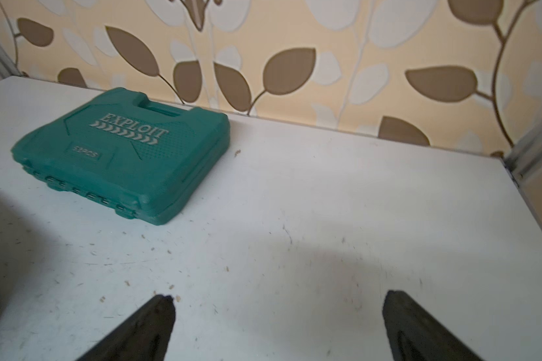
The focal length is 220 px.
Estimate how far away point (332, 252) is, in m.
0.26
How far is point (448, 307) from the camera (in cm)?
22.4
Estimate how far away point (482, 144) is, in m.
0.40
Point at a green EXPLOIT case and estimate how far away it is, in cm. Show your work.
Position in the image: (130, 152)
Opposite edges: (35, 130), (206, 174)
Size in the image = sqrt((206 - 35)**2 + (174 - 130)**2) = 177 px
Real size ~ 25.5 cm
Distance = focal length * real size / size in the image = 220 * 25.5 / 177 = 31.7 cm
